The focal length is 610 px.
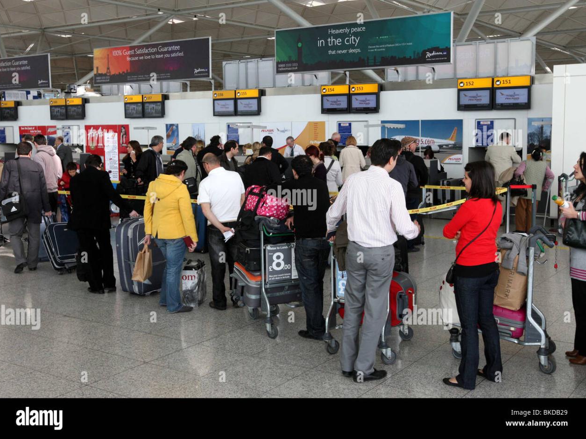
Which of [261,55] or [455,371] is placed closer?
[455,371]

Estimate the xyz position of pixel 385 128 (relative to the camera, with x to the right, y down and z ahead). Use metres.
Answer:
(2.06, -2.04, 13.62)

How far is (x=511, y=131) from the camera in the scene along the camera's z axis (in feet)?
40.3

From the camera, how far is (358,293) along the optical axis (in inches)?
171

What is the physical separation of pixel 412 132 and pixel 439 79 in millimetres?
1272

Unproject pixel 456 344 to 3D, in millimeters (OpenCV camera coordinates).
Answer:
(1292, 986, 4835)

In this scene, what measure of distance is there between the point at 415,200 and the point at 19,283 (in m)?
5.64

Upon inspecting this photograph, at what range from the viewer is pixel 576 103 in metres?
10.4

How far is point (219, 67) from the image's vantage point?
4033cm

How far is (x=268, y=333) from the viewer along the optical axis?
5.41 meters

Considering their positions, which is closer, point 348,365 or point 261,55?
point 348,365

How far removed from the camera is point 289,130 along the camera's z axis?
14.9m

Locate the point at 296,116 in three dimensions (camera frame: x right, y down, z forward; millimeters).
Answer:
(91, -2498, 14789)

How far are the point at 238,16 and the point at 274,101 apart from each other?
11919 mm

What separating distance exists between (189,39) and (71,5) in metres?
10.6

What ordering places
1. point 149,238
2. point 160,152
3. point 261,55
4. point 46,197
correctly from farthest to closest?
point 261,55 > point 160,152 > point 46,197 > point 149,238

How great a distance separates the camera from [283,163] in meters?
9.90

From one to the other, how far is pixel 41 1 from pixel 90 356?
22.7 m

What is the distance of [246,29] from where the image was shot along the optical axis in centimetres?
2984

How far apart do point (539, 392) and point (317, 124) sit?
11.0 meters

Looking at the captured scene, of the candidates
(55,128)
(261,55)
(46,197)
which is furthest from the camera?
(261,55)

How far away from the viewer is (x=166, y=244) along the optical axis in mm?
6091

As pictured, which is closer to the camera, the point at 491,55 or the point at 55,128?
the point at 491,55
